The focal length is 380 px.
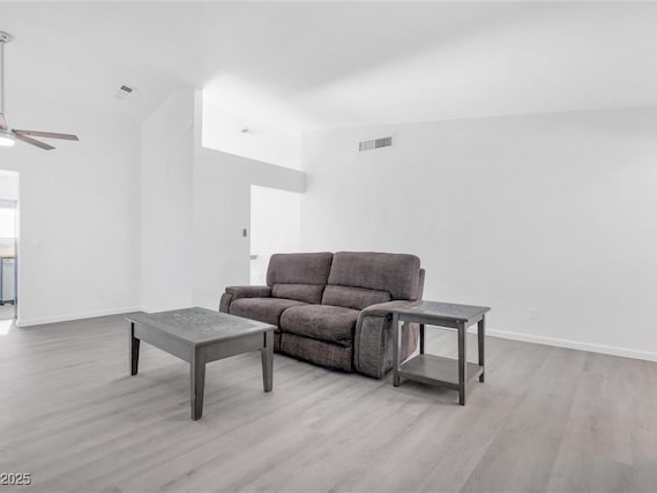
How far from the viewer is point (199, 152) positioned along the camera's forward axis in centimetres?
468

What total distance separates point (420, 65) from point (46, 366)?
420cm

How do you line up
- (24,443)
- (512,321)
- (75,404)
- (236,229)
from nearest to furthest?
1. (24,443)
2. (75,404)
3. (512,321)
4. (236,229)

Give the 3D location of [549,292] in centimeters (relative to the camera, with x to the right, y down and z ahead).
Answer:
(240, 50, 404)

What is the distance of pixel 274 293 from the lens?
4.25 metres

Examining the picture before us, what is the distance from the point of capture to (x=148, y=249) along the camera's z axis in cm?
554

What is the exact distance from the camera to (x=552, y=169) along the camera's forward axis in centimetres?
401

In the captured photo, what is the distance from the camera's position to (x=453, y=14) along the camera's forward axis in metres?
2.62

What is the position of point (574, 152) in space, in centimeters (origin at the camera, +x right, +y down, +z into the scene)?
(258, -98, 389)

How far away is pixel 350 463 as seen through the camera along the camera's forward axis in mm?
1854

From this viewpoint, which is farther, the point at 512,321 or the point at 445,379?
the point at 512,321

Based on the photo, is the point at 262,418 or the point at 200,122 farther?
the point at 200,122

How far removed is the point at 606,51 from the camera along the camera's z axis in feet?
9.28

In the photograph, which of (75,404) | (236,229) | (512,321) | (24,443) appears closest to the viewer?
(24,443)

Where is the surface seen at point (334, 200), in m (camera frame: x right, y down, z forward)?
(0.09, -0.71, 5.71)

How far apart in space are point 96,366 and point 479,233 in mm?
4157

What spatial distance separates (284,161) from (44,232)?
3.47m

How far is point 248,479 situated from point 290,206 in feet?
16.1

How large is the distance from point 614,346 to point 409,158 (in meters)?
3.10

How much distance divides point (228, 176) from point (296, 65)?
1.82 meters

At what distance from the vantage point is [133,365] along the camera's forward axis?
3.01 metres

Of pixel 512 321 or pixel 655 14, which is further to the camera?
pixel 512 321

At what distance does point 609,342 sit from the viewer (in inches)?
147
